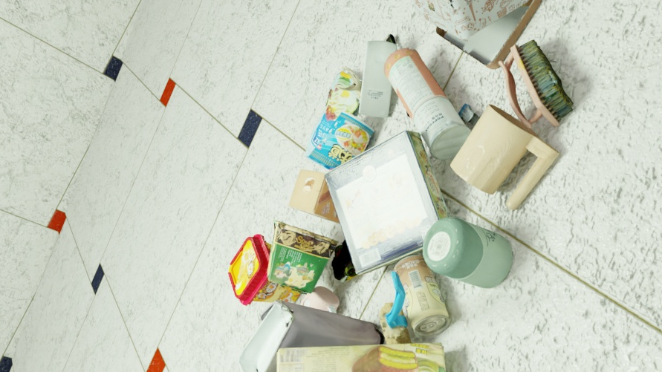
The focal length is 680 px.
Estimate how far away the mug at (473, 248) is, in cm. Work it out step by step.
Endpoints: (425, 236), (510, 269)
Physical size ≈ 13.0 cm
Size in pixels = √((510 - 425)² + (269 - 236)²) = 91 px
Distance = focal length · physical size / size in pixels = 680 · 13.0 / 91 = 97.1 cm
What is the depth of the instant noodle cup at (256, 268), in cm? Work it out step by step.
Endpoints: (251, 236), (294, 301)
Physical size ≈ 15.1 cm
Size in pixels = √((294 - 251)² + (301 - 236)²) = 78 px
Distance = focal length · physical size / size in pixels = 680 · 15.1 / 78 = 131.6 cm
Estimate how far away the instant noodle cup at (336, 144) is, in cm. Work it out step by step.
Endpoints: (354, 116), (324, 167)
Physical size ≈ 11.1 cm
Size in pixels = √((354 - 324)² + (167 - 116)²) = 59 px
Distance = focal length · physical size / size in pixels = 680 · 11.1 / 59 = 127.9 cm
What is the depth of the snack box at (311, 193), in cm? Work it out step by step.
Endpoints: (289, 202), (338, 219)
Physical size ≈ 9.7 cm
Size in pixels = √((338 - 289)² + (219 - 202)²) = 52 px
Distance = focal length · physical size / size in pixels = 680 · 9.7 / 52 = 126.8 cm
